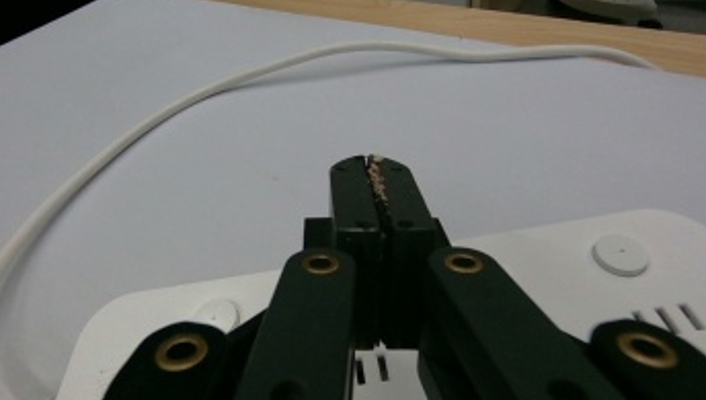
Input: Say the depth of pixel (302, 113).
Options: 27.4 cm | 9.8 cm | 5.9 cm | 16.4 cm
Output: 27.4 cm
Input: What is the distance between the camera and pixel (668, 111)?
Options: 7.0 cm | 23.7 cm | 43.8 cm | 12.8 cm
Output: 23.7 cm
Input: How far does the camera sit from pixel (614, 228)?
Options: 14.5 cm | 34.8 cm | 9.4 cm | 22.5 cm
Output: 14.5 cm
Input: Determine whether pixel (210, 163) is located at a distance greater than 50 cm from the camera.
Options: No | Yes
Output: No
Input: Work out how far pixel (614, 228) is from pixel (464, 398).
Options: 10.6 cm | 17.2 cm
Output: 10.6 cm
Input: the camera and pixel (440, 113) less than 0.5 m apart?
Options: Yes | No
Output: Yes
